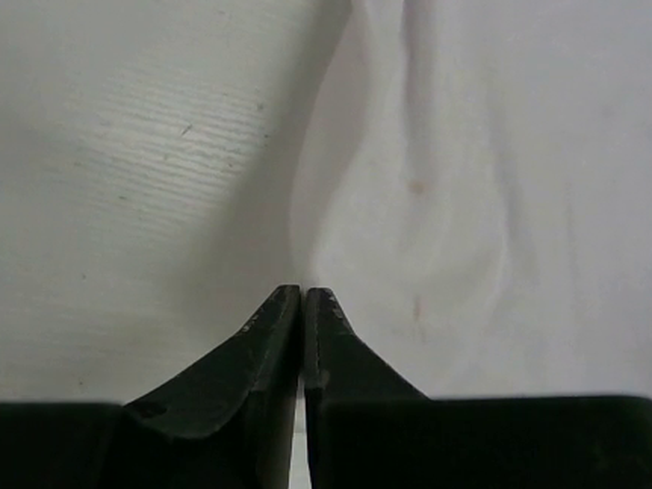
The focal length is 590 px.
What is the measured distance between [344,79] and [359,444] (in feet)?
0.688

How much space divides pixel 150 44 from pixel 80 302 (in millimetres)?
86

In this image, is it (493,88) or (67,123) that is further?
(493,88)

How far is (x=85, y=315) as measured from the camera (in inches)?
7.12

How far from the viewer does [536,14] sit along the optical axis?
0.284 m

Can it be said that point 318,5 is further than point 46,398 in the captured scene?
Yes

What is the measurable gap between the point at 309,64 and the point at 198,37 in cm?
4.3

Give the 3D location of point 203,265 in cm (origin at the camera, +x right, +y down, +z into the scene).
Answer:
(-4.2, 0.7, 19.9)

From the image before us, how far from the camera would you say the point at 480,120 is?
263mm

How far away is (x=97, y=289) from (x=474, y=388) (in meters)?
0.163

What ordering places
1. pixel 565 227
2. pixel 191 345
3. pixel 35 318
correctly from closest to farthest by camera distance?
pixel 35 318, pixel 191 345, pixel 565 227

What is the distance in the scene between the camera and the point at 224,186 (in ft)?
0.668

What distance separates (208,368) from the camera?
9.2 cm

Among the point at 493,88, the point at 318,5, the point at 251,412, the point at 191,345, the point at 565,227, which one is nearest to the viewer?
the point at 251,412

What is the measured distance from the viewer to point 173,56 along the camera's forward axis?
7.70 inches

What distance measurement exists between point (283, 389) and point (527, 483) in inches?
3.38

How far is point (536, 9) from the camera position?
0.284m

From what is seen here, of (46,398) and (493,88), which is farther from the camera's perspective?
(493,88)

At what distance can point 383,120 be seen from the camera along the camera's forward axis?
0.237 m

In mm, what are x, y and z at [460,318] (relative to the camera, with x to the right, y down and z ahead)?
(58, 32, 256)

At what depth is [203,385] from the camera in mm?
85

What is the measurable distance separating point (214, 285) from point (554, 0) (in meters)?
0.223

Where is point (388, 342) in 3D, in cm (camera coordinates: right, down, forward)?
(2.5, 3.9, 23.7)
